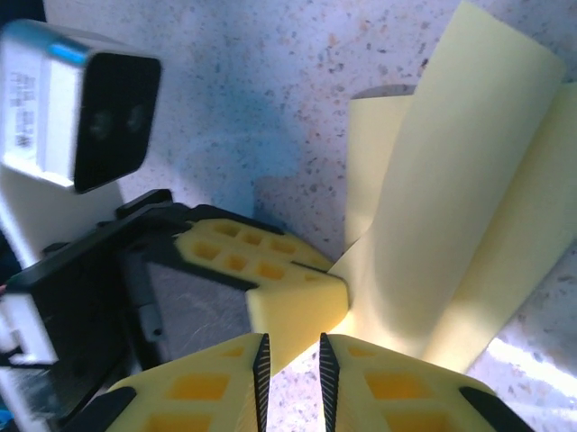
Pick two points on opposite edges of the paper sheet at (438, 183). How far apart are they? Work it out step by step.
True size ≈ 3.3 cm
Edge pixels: (390, 159), (494, 211)
Apparent size = √((494 - 390)² + (211 - 159)²) = 116 px
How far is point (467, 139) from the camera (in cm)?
8.8
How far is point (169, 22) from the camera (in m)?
0.206
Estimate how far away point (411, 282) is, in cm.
10.8
